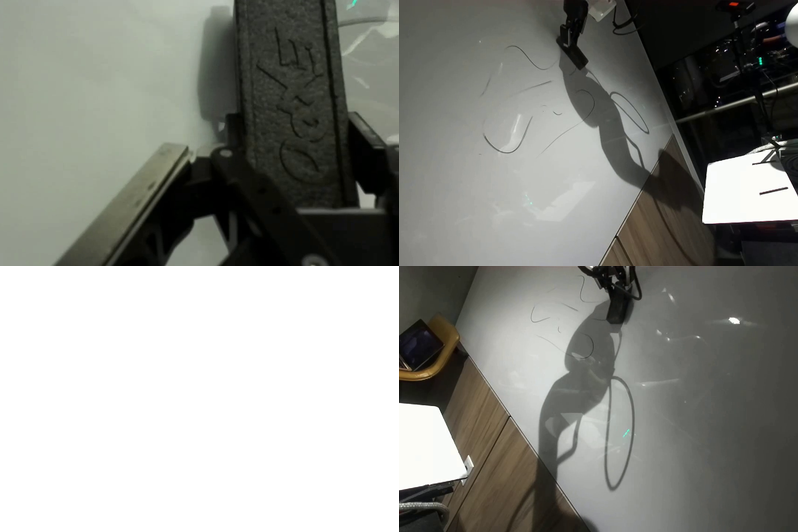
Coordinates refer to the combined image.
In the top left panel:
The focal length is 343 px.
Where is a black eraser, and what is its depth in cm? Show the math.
Location: (288, 48)
Edge pixels: (238, 101), (344, 89)
Size in the image = sqrt((344 - 238)**2 + (101 - 89)**2) = 107 px
Physical size ~ 4.9 cm
Distance from the camera = focal length * physical size / size in the image = 343 * 4.9 / 107 = 15.7 cm
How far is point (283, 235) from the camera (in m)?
0.077
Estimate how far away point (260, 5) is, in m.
0.168
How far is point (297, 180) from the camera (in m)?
0.152
